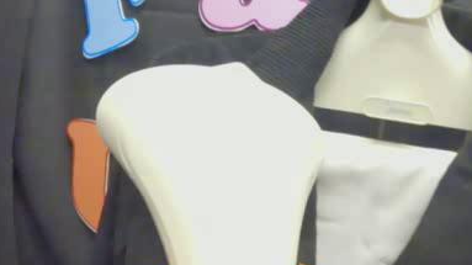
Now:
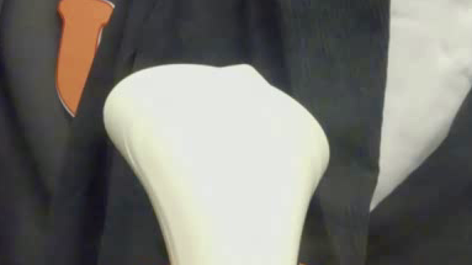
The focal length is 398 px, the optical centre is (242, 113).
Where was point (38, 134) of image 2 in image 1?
[62, 243]
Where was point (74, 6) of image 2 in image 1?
[81, 130]
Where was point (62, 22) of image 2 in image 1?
[72, 146]
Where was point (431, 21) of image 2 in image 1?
[350, 224]
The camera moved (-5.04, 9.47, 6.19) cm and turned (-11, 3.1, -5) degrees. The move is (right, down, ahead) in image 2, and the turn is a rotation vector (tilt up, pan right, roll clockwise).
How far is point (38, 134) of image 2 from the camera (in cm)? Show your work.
Match in image 1: (62, 243)
Lens distortion: too large to triangulate
Depth by eye ≈ 74.7 cm
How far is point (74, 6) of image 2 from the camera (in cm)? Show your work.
Match in image 1: (81, 130)
Lens distortion: too large to triangulate
Depth by eye ≈ 72.6 cm
